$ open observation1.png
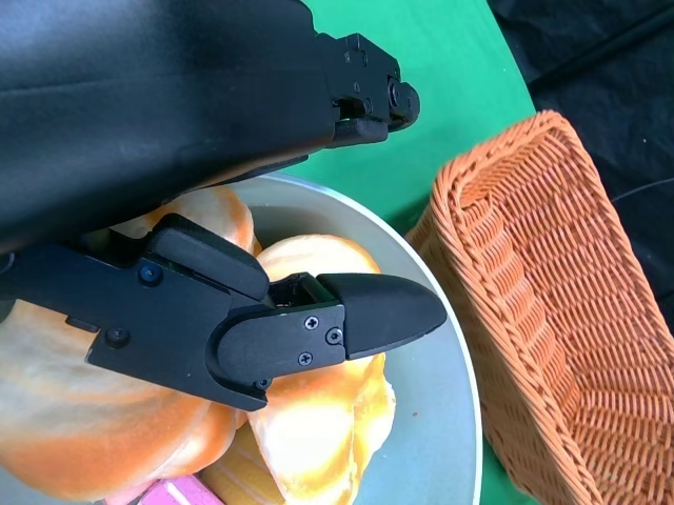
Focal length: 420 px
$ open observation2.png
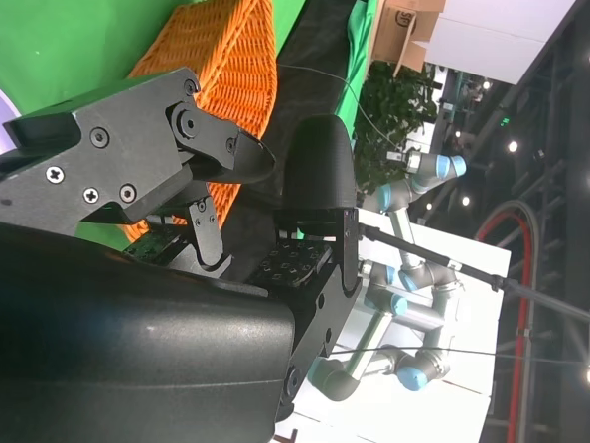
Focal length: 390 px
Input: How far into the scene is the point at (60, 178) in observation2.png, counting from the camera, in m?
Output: Roughly 0.085 m from the viewpoint.
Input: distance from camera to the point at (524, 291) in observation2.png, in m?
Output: Roughly 0.960 m.
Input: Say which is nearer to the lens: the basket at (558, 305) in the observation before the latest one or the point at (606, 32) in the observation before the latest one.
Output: Going with the basket at (558, 305) in the observation before the latest one.
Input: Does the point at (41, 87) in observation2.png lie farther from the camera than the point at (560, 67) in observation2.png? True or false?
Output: false
